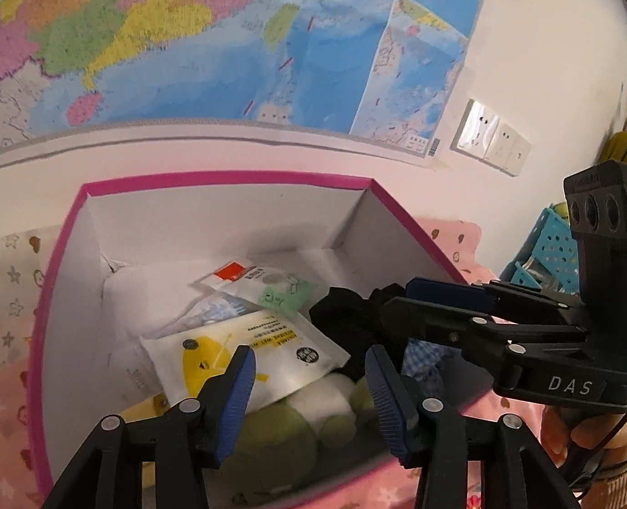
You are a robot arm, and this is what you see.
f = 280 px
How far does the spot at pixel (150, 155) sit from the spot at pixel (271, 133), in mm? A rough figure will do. 120 millimeters.
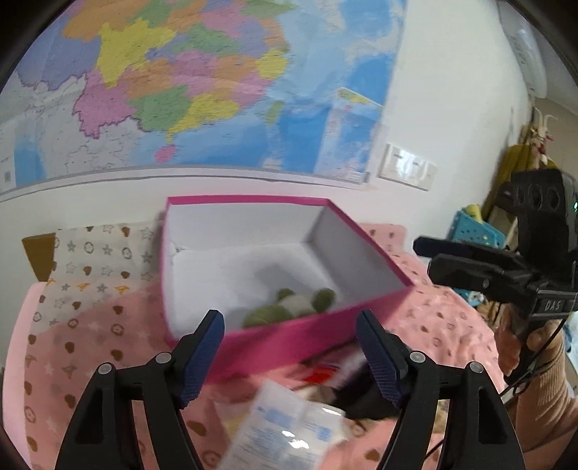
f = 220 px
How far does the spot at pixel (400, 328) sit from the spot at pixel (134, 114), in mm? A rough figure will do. 551 millimeters.
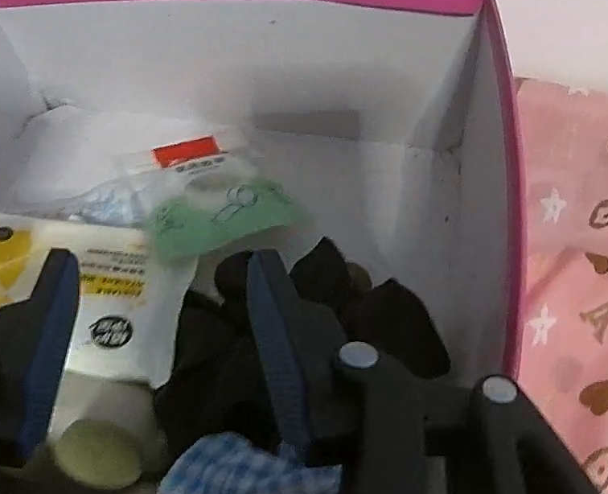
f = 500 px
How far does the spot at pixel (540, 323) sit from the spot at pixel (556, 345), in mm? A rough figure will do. 14 millimeters.
